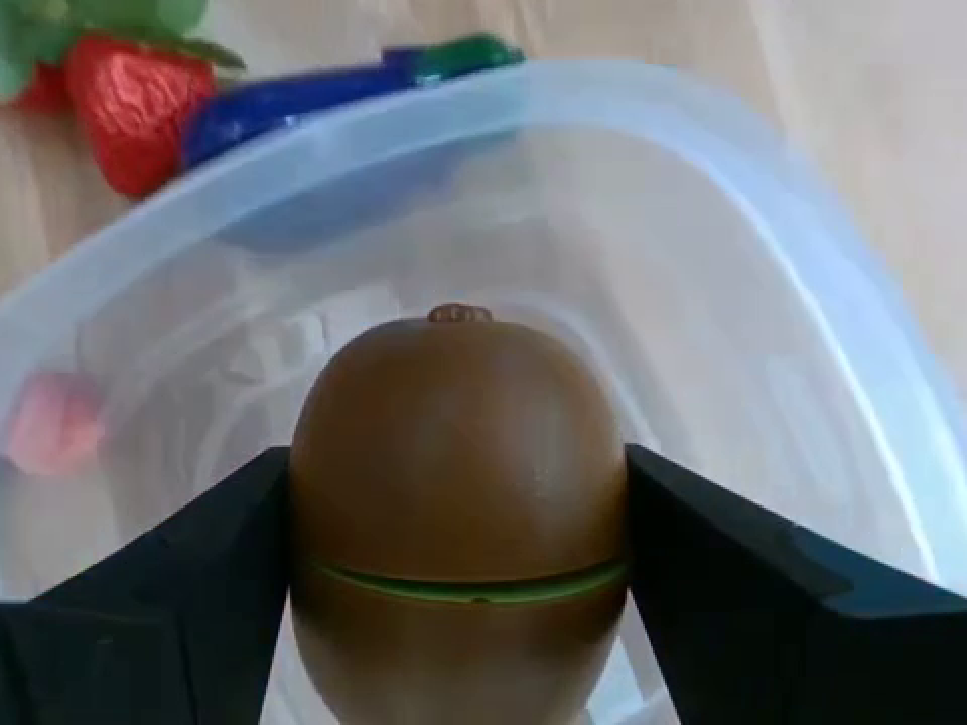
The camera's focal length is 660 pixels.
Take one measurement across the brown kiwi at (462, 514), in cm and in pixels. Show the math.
Physical span ≈ 4.5 cm
Endpoints: (293, 514), (623, 514)
Span in the image = 623 - 293 = 330 px
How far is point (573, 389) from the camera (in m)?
0.09
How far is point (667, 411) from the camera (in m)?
0.15
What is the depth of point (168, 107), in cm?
13.6
